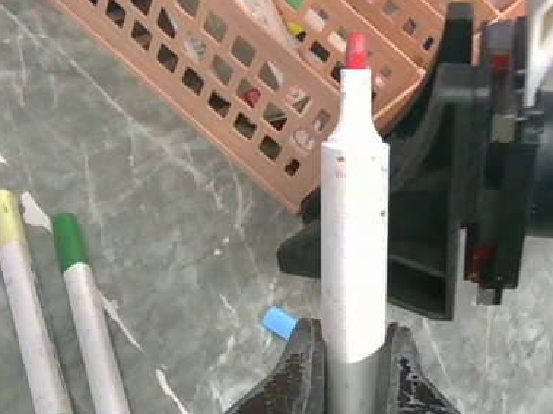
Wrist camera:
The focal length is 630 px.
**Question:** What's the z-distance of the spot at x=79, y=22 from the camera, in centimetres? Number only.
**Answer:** 43.0

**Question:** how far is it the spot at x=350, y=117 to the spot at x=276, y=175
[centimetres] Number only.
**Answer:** 28.6

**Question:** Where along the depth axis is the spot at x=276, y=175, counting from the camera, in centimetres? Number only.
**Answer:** 39.8

